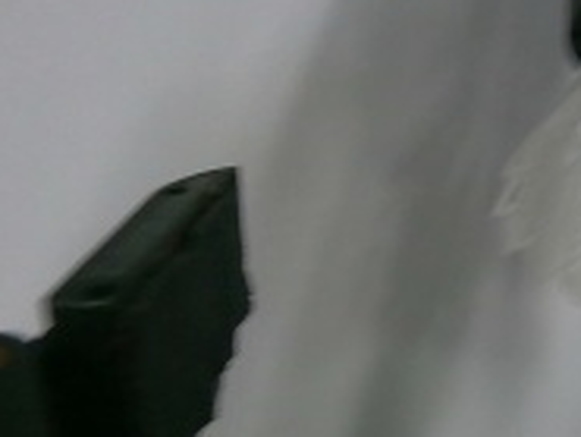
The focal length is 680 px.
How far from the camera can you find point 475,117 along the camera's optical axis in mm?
236

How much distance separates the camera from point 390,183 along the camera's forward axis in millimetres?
231

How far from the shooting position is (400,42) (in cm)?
25.0

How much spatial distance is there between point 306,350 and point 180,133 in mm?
88

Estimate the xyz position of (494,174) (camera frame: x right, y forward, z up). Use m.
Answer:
(0.070, 0.228, 0.015)

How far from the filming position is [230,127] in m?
0.246

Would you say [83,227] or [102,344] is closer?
[102,344]

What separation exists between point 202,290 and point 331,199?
5.86 inches

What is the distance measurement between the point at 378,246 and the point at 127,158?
0.092 meters

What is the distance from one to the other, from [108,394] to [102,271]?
0.49 inches

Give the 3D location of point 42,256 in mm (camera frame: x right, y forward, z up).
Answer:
(-78, 237, -12)

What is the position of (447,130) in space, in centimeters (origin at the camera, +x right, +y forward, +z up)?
(5.6, 23.5, 3.1)

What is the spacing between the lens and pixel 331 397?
0.686ft

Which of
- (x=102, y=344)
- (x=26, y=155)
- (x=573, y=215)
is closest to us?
(x=102, y=344)

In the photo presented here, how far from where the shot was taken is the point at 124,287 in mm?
72

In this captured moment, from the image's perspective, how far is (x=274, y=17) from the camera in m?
0.260

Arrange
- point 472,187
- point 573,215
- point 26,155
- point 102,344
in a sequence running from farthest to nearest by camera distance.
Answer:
point 26,155, point 472,187, point 573,215, point 102,344

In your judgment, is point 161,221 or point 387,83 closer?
point 161,221

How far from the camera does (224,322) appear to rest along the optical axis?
93mm

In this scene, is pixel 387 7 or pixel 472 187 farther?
pixel 387 7

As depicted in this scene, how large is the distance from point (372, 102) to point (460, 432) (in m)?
0.116

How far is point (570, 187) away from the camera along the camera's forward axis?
5.41 inches
